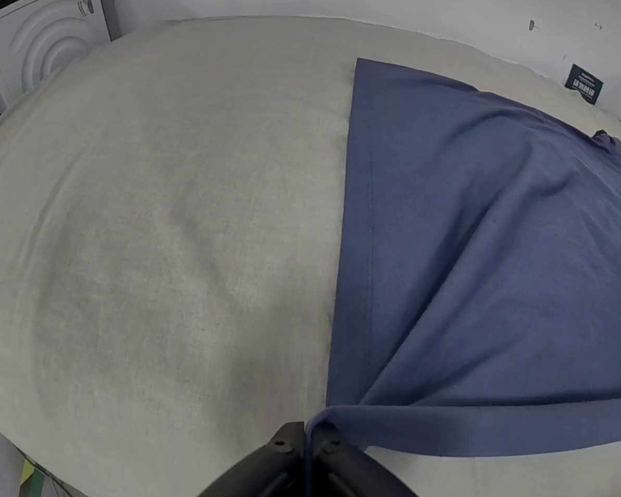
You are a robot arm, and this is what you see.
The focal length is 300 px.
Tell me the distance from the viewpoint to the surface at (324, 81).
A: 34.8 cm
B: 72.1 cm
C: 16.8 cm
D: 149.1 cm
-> A
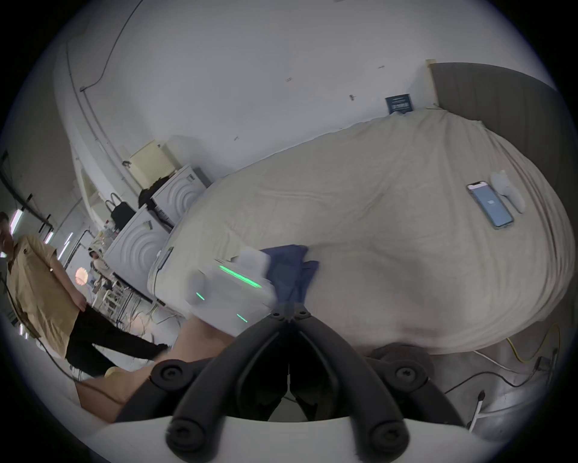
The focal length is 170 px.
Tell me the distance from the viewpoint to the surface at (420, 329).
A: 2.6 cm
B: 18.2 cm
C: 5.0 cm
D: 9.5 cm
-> B
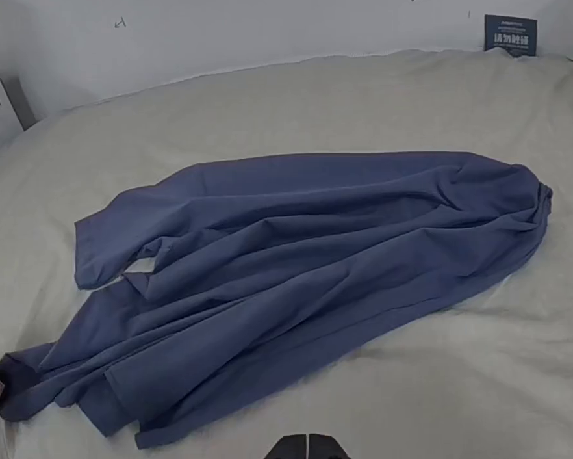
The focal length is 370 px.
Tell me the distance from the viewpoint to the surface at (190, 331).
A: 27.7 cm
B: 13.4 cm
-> A
